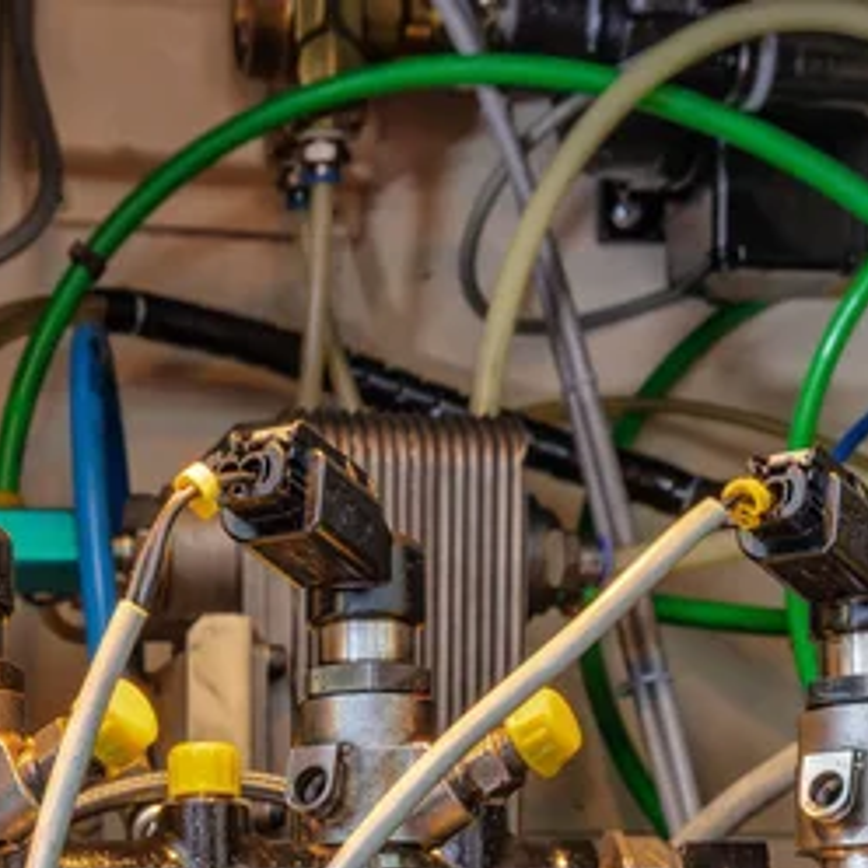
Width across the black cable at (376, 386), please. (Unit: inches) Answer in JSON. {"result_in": 0.5}
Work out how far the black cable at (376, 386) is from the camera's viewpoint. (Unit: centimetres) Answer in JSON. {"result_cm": 81.3}
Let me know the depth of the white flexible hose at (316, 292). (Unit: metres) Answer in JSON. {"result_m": 0.788}
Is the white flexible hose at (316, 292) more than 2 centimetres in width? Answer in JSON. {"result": false}
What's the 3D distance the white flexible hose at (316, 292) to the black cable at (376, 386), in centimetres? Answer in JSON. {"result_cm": 3.7}
